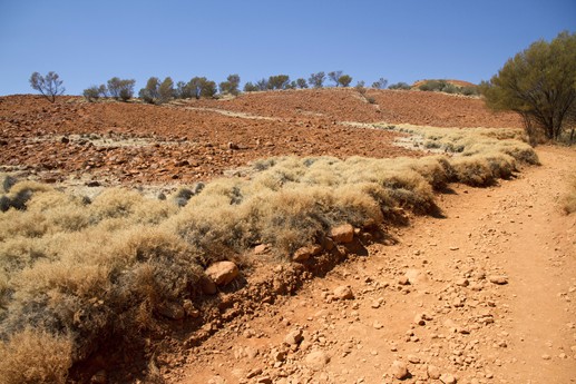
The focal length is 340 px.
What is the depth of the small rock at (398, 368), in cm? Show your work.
Endpoints: (399, 360), (399, 379)
Real size: about 16.8 cm
Size in the image = 379 - 360 = 19 px
Depth = focal length * real size / size in the image = 340 * 16.8 / 19 = 300.6 cm
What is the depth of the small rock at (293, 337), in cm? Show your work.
Endpoints: (284, 339), (303, 339)
Real size: about 19.6 cm
Size in the image = 303 - 284 = 19 px
Depth = focal length * real size / size in the image = 340 * 19.6 / 19 = 350.7 cm
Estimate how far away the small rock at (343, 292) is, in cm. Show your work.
Endpoints: (333, 293), (353, 293)
Real size: about 24.9 cm
Size in the image = 353 - 333 = 20 px
Depth = focal length * real size / size in the image = 340 * 24.9 / 20 = 423.3 cm
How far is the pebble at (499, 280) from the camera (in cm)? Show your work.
Endpoints: (488, 280), (508, 280)
Real size: about 23.9 cm
Size in the image = 508 - 488 = 20 px
Depth = focal length * real size / size in the image = 340 * 23.9 / 20 = 406.3 cm
